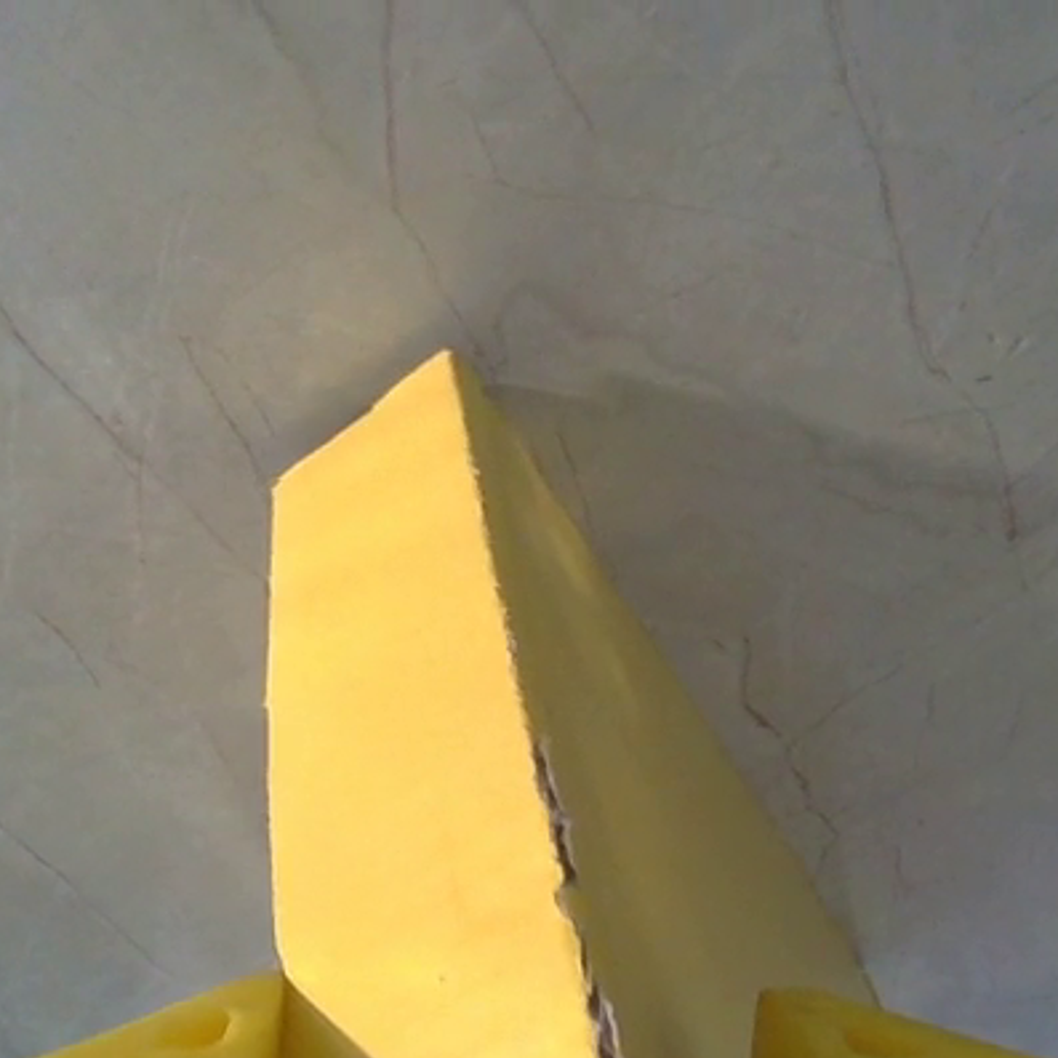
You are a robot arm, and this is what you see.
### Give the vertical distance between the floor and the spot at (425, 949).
approx. 0.080m

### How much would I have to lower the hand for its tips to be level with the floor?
approx. 0.080m

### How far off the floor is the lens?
approx. 0.120m

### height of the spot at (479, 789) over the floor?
approx. 0.068m

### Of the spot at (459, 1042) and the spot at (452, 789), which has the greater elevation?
the spot at (459, 1042)

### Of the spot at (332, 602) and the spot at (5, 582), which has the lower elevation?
the spot at (5, 582)

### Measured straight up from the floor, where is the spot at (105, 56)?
approx. 0.000m

